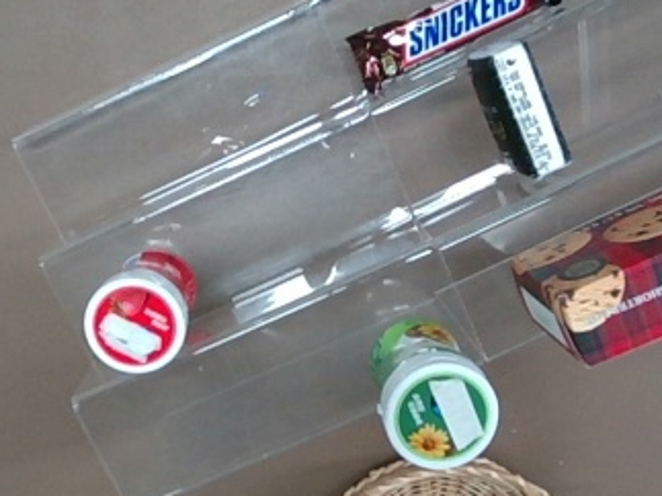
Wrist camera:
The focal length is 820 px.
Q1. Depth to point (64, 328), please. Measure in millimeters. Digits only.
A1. 588

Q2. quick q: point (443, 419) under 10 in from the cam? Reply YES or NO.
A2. NO

